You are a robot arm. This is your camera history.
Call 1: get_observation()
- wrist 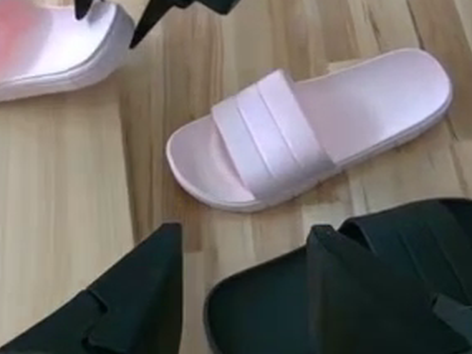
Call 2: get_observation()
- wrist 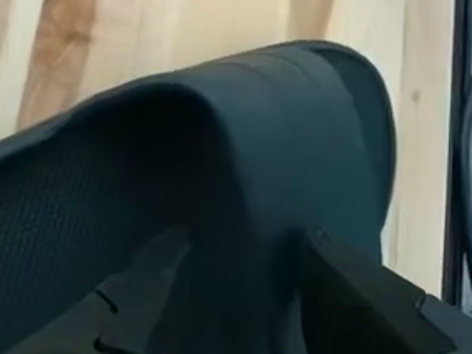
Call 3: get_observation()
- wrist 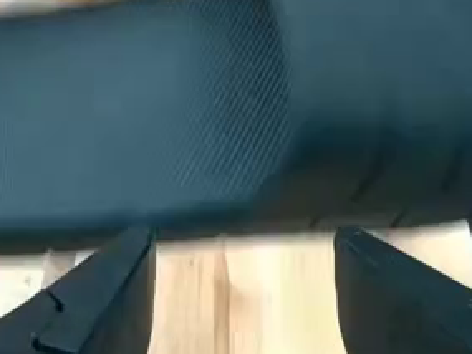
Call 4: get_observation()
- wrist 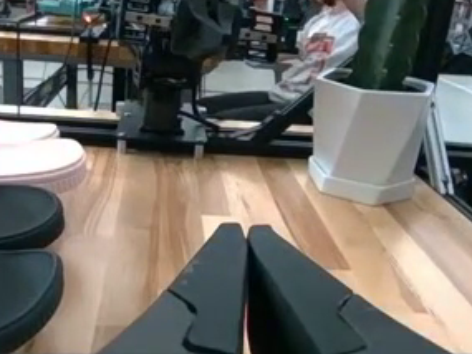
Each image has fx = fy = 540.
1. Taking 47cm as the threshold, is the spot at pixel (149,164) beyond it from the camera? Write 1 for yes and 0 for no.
1
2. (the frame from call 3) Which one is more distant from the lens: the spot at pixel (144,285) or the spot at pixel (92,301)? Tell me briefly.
My answer is the spot at pixel (144,285).
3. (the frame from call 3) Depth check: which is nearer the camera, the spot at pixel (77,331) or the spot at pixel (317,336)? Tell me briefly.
Should be the spot at pixel (77,331).
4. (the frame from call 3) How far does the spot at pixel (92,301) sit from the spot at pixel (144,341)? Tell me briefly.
About 2.8cm apart.
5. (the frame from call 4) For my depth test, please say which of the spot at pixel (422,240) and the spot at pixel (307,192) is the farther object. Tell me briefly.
Probably the spot at pixel (307,192).
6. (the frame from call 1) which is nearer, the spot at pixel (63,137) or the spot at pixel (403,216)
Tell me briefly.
The spot at pixel (403,216) is in front.
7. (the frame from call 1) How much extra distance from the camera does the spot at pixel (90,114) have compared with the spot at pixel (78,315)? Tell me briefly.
It's 42.7cm deeper.
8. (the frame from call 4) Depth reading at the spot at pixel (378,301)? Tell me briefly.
That's 45.9cm.
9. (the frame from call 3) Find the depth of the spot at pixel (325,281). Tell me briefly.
Roughly 38.2cm.
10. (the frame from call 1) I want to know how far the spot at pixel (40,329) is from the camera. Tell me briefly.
It's 6.3cm away.
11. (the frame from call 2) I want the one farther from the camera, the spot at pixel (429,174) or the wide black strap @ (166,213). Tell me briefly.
I'd go with the spot at pixel (429,174).
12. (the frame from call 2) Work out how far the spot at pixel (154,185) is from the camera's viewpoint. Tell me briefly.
It's about 13.2cm away.
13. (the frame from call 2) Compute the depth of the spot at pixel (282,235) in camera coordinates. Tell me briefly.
That's 11.2cm.
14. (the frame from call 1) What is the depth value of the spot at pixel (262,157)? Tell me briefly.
44.2cm or so.
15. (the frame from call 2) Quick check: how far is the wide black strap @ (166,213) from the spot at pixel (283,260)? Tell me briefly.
My estimate is 3.5cm.
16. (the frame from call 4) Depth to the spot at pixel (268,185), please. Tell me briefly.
Depth: 67.6cm.
